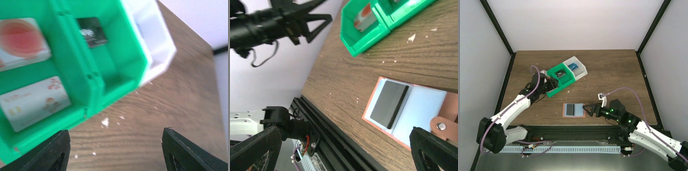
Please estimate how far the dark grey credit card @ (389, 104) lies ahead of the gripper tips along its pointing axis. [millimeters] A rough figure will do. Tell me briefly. Estimated 155mm.
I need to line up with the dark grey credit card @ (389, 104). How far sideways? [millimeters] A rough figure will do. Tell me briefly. Something like 85mm right.
